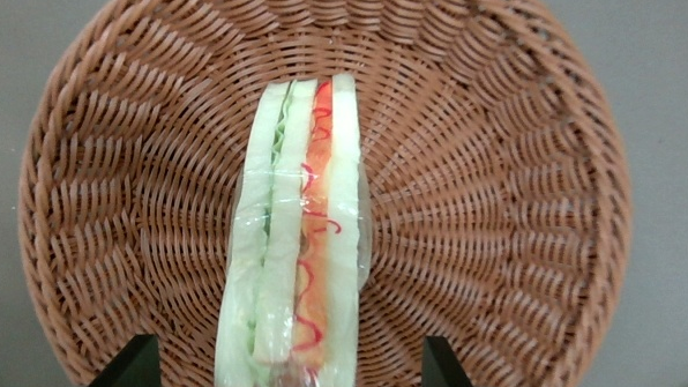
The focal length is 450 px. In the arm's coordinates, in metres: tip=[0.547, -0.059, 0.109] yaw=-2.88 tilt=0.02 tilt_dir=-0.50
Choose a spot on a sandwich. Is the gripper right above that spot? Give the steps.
Sandwich: pixel (301, 252)
Where the gripper would land: (294, 343)
Offset right in the picture ≈ 0.003 m
Offset up in the picture ≈ 0.033 m
Picture right, in the arm's axes = (cos(yaw), sin(yaw)) = (cos(-2.88), sin(-2.88)) = (-0.966, -0.259)
Picture up, in the arm's axes = (-sin(yaw), cos(yaw)) = (0.259, -0.966)
Move = offset right × picture right + offset up × picture up = 0.003 × (-0.966, -0.259) + 0.033 × (0.259, -0.966) = (0.006, -0.033) m
Target = tip + move = (0.547, -0.059) + (0.006, -0.033) = (0.553, -0.092) m
Length of the move = √(0.006² + (-0.033)²) = 0.034 m
Lined up (within 0.02 m)? 0.034 ≥ 0.02, so no
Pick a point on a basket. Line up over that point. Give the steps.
Basket: pixel (509, 206)
Where the gripper would land: (294, 343)
Offset right in the picture ≈ 0.115 m
Offset up in the picture ≈ 0.034 m
Picture right, in the arm's axes = (cos(yaw), sin(yaw)) = (cos(-2.88), sin(-2.88)) = (-0.966, -0.259)
Picture up, in the arm's axes = (-sin(yaw), cos(yaw)) = (0.259, -0.966)
Move = offset right × picture right + offset up × picture up = 0.115 × (-0.966, -0.259) + 0.034 × (0.259, -0.966) = (-0.102, -0.063) m
Target = tip + move = (0.547, -0.059) + (-0.102, -0.063) = (0.445, -0.122) m
Length of the move = √((-0.102)² + (-0.063)²) = 0.120 m
Lined up before moving (within 0.02 m)? 0.120 ≥ 0.02, so no
